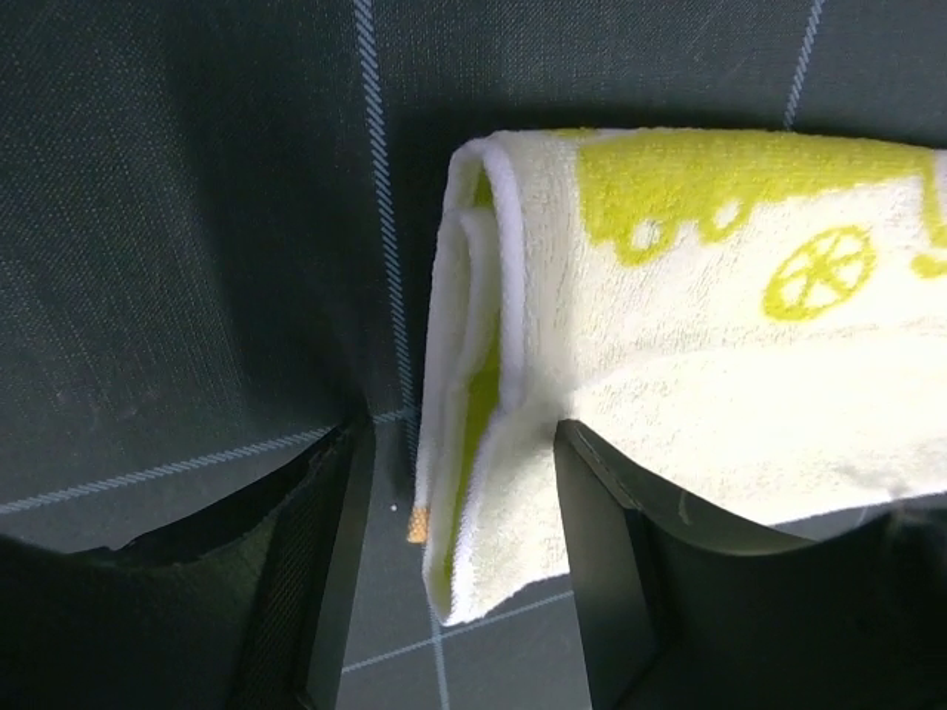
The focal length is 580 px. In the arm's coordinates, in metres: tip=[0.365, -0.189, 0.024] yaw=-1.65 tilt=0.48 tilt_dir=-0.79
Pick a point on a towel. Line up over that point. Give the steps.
Towel: pixel (718, 296)
Going straight down, the gripper lands at: (461, 429)
Error right in the picture ≈ 0.063 m
Error up in the picture ≈ 0.033 m
Picture right, in the arm's axes = (cos(yaw), sin(yaw)) = (cos(-1.65), sin(-1.65)) = (-0.079, -0.997)
Picture up, in the arm's axes = (-sin(yaw), cos(yaw)) = (0.997, -0.079)
Move = error right × picture right + error up × picture up = 0.063 × (-0.079, -0.997) + 0.033 × (0.997, -0.079) = (0.028, -0.065) m
Goal = tip + move = (0.365, -0.189) + (0.028, -0.065) = (0.393, -0.254) m
Length of the move = √(0.028² + (-0.065)²) = 0.071 m
Lined up already (within 0.02 m)? 0.071 ≥ 0.02, so no
